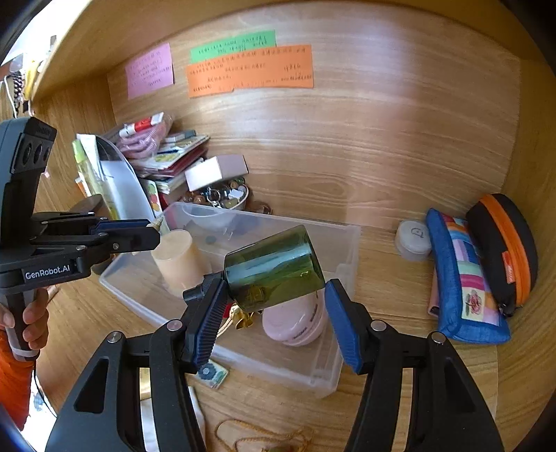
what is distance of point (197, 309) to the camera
8.8 cm

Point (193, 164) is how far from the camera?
32.2 cm

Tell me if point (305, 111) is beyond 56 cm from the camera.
nope

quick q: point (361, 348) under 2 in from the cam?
nope

